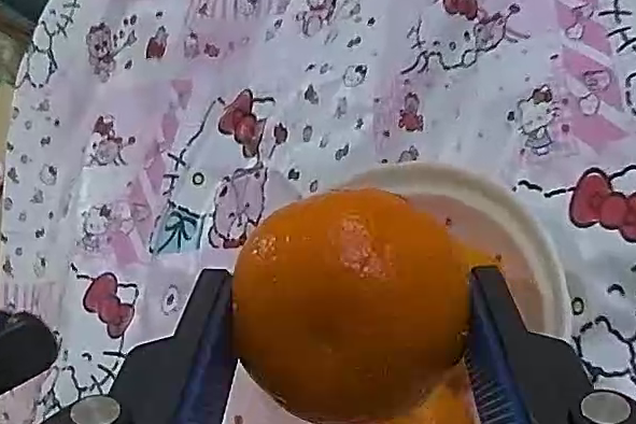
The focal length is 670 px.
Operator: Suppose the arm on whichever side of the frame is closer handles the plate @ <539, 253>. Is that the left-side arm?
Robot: no
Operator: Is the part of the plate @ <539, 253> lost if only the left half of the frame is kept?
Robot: yes
